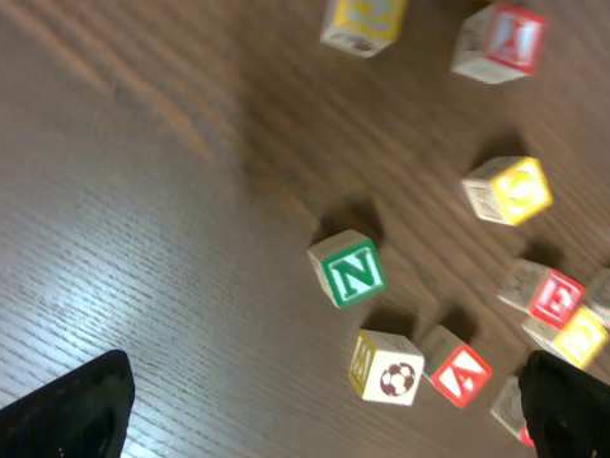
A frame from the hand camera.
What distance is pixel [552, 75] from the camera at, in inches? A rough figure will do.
10
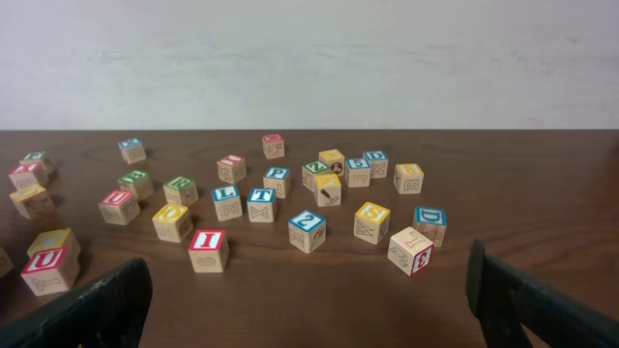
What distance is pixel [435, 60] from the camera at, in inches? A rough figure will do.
22
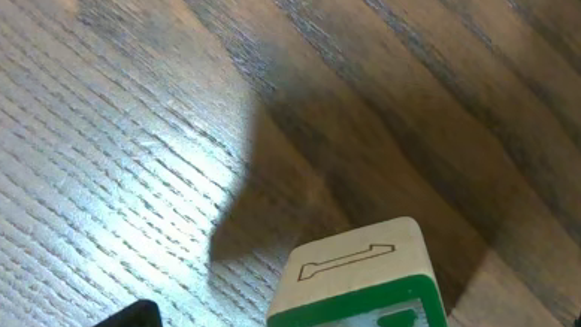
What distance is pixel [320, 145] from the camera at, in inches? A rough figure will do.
4
